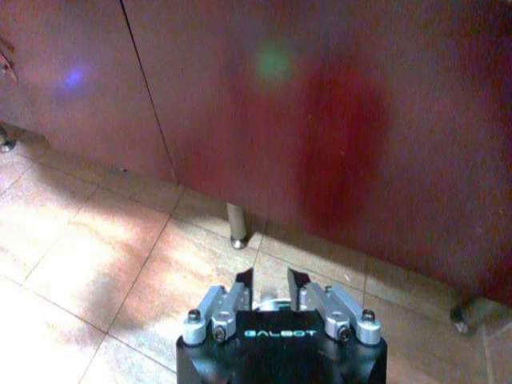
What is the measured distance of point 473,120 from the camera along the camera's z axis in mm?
329

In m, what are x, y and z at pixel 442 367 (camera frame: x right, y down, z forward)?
(0.446, 0.308, 0.626)

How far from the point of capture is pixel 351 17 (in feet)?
1.023

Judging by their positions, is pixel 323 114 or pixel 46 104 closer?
pixel 323 114

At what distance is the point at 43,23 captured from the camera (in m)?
0.501

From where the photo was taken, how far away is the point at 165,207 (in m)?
0.902

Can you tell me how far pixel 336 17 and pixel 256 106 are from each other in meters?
0.163

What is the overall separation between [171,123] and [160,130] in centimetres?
4.1

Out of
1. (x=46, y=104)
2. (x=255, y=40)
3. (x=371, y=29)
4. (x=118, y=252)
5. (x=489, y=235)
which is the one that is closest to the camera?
(x=371, y=29)

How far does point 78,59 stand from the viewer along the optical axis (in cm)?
52.4

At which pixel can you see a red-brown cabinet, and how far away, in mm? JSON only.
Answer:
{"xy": [336, 120], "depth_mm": 399}

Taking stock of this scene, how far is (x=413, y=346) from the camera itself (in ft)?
2.137

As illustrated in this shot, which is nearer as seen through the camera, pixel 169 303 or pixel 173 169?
pixel 173 169

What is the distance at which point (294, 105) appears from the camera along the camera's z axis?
410mm

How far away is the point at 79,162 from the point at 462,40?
1.197 meters

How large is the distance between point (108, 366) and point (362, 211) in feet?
2.182

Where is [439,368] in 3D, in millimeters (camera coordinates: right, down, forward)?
(439, 309, 626)

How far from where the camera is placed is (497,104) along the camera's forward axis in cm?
31.1
